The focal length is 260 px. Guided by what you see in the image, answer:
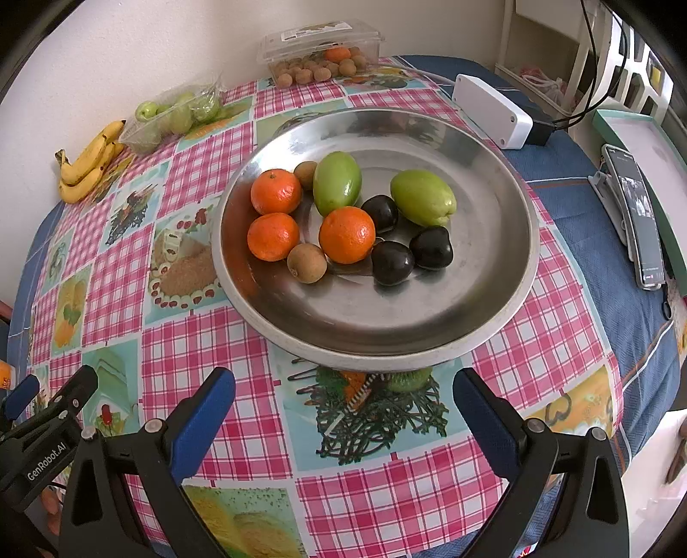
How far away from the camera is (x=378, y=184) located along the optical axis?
0.672 feet

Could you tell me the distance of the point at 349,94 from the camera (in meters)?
0.268

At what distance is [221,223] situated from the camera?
168mm

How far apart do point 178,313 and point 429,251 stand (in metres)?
0.191

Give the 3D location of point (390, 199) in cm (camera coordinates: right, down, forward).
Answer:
(3.3, -6.5, 17.0)

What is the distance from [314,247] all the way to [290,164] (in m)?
0.105

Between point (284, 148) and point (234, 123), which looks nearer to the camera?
point (284, 148)

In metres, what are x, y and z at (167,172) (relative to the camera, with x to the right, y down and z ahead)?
(-0.226, -0.159, 0.260)

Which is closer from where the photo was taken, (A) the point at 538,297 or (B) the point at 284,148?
(A) the point at 538,297

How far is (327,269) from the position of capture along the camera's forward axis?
0.179m

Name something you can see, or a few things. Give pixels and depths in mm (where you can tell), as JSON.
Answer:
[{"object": "phone", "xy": [640, 215]}, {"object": "clear clamshell box", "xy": [320, 52]}, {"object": "metal bowl", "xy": [472, 301], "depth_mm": 153}]

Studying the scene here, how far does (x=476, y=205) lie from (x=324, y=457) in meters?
0.211

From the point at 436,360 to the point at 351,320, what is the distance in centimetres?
6.2

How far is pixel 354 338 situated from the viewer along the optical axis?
0.151m

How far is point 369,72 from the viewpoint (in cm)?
30.5

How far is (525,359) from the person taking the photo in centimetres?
13.9

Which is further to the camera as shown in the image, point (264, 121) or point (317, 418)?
point (264, 121)

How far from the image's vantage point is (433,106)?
249 millimetres
